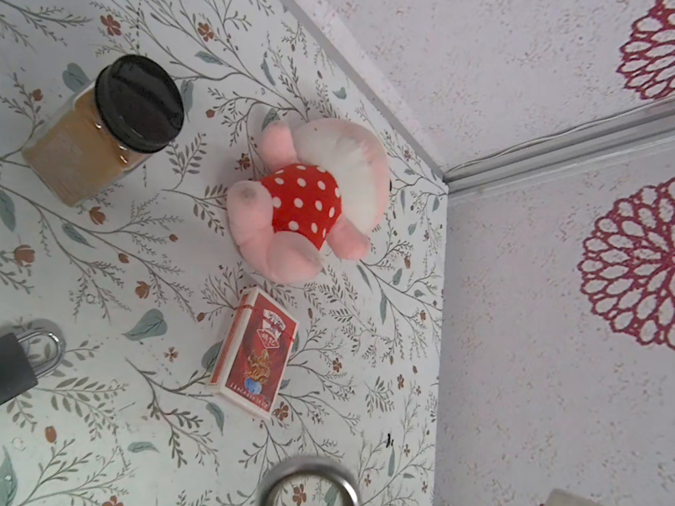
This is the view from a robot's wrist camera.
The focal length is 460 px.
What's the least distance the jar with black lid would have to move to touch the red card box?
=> About 13.9 cm.
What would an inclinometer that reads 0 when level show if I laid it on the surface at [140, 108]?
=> About 7 deg.
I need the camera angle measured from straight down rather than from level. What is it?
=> About 53 deg.
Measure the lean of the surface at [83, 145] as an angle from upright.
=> About 3 deg.
